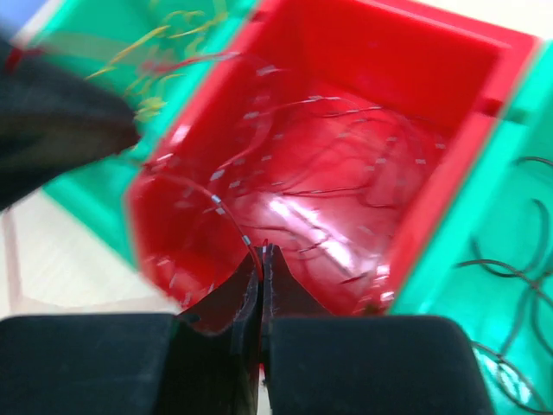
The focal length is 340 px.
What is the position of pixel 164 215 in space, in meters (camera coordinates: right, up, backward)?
(-0.057, -0.003, -0.172)

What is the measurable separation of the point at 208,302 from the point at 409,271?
72mm

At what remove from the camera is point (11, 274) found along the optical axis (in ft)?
0.827

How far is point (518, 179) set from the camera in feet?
0.607

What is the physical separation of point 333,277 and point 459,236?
88 millimetres

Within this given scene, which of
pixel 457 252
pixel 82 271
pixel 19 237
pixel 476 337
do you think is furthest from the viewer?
pixel 19 237

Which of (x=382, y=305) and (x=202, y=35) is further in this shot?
(x=202, y=35)

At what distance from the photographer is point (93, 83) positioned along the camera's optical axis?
99mm

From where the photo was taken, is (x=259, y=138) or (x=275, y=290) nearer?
(x=275, y=290)

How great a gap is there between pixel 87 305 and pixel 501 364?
0.250 metres

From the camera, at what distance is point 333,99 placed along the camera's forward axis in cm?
22.3

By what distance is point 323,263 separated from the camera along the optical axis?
0.200 m

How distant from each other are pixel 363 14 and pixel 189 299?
163 mm

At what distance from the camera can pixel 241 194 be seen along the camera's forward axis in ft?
0.729

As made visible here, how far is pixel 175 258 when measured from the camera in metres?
0.183

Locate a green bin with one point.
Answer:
(449,285)

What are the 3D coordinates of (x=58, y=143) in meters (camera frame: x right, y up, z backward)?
(-0.059, 0.018, -0.091)

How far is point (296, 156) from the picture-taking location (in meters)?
0.221
